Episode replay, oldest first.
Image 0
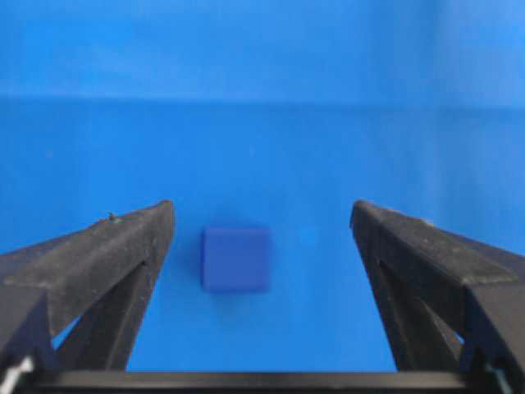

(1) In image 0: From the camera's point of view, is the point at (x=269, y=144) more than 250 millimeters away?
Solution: yes
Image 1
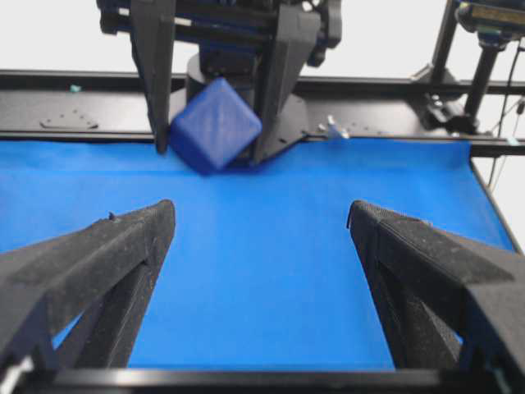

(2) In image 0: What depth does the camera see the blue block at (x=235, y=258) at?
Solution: 290 millimeters
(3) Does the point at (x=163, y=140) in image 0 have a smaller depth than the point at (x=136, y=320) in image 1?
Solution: no
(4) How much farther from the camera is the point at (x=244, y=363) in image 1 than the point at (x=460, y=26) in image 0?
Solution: 91 millimeters
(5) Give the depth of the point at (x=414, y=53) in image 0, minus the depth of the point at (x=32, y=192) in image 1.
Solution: -252 millimeters
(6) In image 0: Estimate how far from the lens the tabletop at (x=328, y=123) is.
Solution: 343 millimeters
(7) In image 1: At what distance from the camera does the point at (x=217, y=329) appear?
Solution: 469 millimeters
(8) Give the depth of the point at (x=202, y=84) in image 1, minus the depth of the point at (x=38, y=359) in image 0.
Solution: 533 millimeters
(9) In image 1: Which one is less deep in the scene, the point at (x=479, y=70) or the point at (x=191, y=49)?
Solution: the point at (x=479, y=70)
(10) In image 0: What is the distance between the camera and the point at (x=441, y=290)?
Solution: 98 millimeters
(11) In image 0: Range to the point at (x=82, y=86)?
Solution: 340 millimeters
